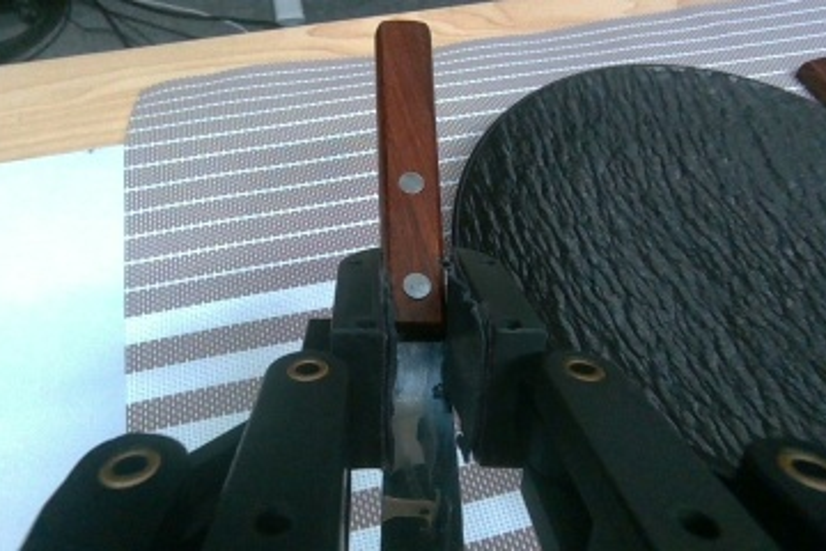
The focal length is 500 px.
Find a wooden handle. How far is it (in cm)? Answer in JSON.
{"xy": [404, 65], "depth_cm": 12.0}
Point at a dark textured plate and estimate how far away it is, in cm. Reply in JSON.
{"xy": [657, 189], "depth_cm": 21.2}
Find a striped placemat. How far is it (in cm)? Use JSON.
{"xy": [253, 141], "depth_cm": 23.6}
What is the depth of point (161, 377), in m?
0.181
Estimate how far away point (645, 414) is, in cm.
6.2
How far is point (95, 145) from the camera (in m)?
0.257
